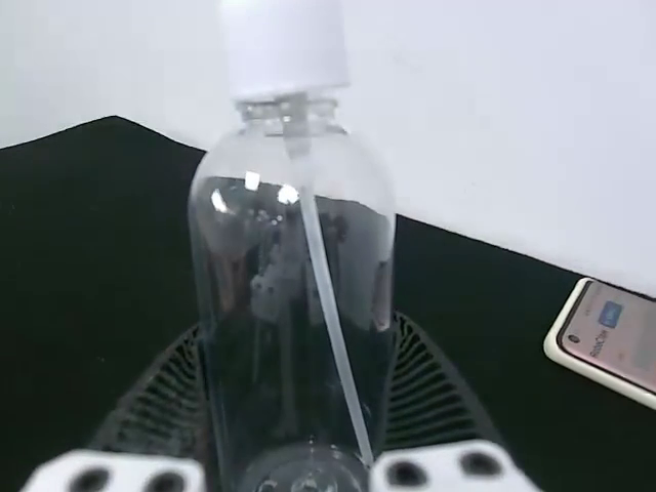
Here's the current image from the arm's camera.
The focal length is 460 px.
Question: what's the gap in depth from pixel (530,387) to pixel (649,96)
Answer: It's 5.4 cm farther away.

Question: From this vantage point, how far off is pixel (573,336)?
Answer: 23.5 cm from the camera.

Question: Where along the depth axis is pixel (165,268), counting from the camera?
Answer: About 25.7 cm.

Question: Does the camera see pixel (588,474) at a greater distance than pixel (628,180)?
Answer: no

Question: i need the depth for pixel (451,280)
Answer: Depth: 27.5 cm.

Question: From pixel (573,336), how far is pixel (165,268)?
Answer: Somewhere around 21.6 cm.

